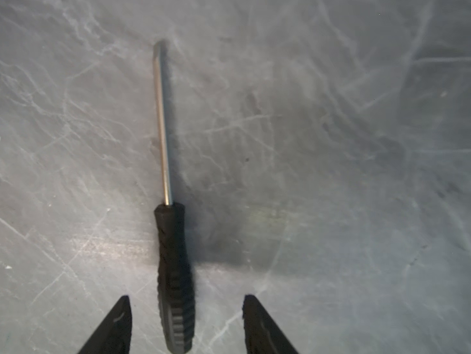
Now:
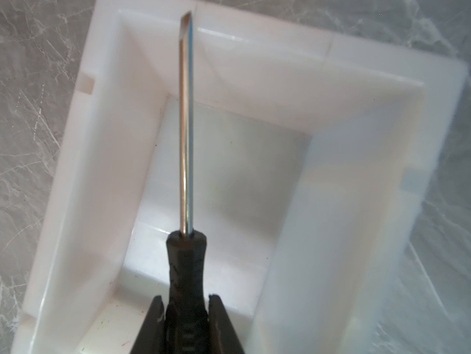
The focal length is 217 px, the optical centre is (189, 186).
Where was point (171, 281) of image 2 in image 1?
moved
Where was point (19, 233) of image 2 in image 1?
out of view
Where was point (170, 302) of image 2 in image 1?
on the gripper
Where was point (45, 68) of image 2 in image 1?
out of view
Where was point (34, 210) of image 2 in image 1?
out of view
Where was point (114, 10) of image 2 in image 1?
out of view
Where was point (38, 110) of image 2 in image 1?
out of view
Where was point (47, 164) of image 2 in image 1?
out of view
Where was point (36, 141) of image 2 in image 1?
out of view
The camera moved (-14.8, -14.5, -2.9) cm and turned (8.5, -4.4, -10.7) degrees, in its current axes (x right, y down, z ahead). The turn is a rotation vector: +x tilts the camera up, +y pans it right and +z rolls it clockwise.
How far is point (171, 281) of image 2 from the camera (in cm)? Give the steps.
Same point in image 1: it moved, so can't triangulate
Depth ≈ 8.9 cm
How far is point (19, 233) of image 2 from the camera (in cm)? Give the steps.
Same point in image 1: out of view, so can't triangulate
Depth ≈ 18.1 cm
